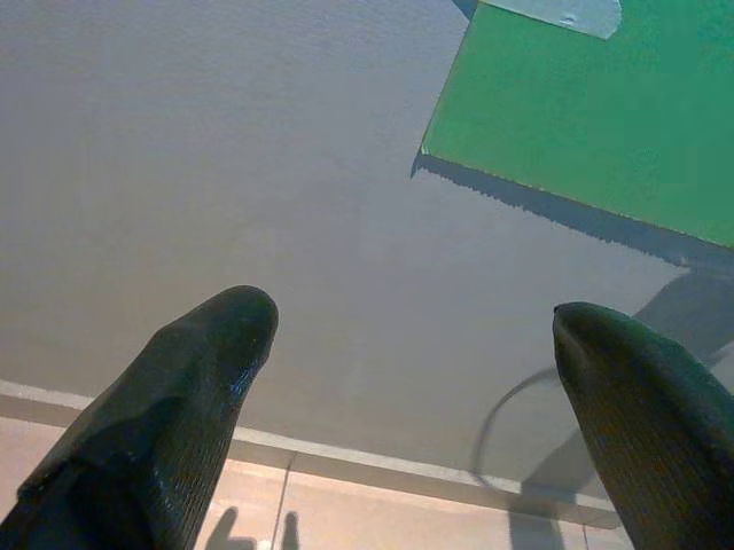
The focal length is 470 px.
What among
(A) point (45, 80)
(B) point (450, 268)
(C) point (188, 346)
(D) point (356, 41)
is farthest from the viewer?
(B) point (450, 268)

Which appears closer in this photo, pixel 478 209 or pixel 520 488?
pixel 478 209

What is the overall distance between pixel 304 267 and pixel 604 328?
32.7 centimetres

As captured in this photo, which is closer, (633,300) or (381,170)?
(381,170)

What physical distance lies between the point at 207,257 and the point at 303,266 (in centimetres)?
8.3

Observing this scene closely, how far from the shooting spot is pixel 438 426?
23.16 inches

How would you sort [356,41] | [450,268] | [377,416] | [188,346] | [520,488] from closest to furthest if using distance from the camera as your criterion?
[188,346], [356,41], [450,268], [377,416], [520,488]

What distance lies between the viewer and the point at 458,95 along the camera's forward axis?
27.7 centimetres

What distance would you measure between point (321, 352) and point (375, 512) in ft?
1.22

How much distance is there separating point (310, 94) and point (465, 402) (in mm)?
382

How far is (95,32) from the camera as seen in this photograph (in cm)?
27.4

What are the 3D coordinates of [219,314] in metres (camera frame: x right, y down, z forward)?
(-0.028, 0.007, 0.085)

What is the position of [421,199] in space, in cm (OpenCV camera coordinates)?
(3.6, -5.4, 33.6)

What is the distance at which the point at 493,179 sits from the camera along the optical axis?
1.040 feet

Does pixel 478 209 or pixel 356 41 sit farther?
pixel 478 209

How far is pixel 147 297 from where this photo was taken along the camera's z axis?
443 millimetres

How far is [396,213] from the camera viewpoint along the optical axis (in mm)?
347

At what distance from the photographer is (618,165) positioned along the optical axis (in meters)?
0.30

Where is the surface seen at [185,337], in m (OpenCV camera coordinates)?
(-0.030, 0.010, 0.075)

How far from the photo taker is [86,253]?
41.0cm

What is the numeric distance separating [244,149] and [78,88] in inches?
4.35

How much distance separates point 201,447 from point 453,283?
0.34 metres

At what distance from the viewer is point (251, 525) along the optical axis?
2.218 ft
